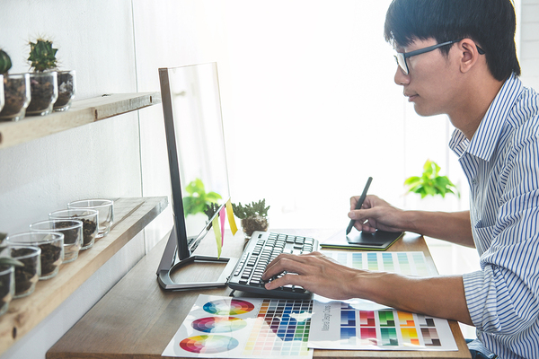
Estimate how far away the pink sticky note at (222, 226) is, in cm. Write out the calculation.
Opposite edges: (222, 208), (222, 247)
Real size ≈ 11.5 cm
Size in pixels = 247 - 208 = 39 px
Focal length ≈ 510 px
Distance = focal length · real size / size in pixels = 510 · 11.5 / 39 = 150.4 cm
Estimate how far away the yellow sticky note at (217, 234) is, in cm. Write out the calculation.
Opposite edges: (215, 216), (220, 256)
Real size ≈ 10.6 cm
Size in pixels = √((220 - 215)² + (256 - 216)²) = 40 px
Distance = focal length · real size / size in pixels = 510 · 10.6 / 40 = 135.2 cm
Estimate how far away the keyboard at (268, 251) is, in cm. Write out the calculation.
Opposite edges: (230, 294), (311, 294)
Real size ≈ 21.0 cm
Size in pixels = 311 - 230 = 81 px
Distance = focal length · real size / size in pixels = 510 · 21.0 / 81 = 132.2 cm
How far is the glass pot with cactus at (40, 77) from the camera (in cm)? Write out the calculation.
Opposite edges: (43, 38), (41, 115)
Real size ≈ 10.9 cm
Size in pixels = √((43 - 41)² + (115 - 38)²) = 77 px
Distance = focal length · real size / size in pixels = 510 · 10.9 / 77 = 72.2 cm
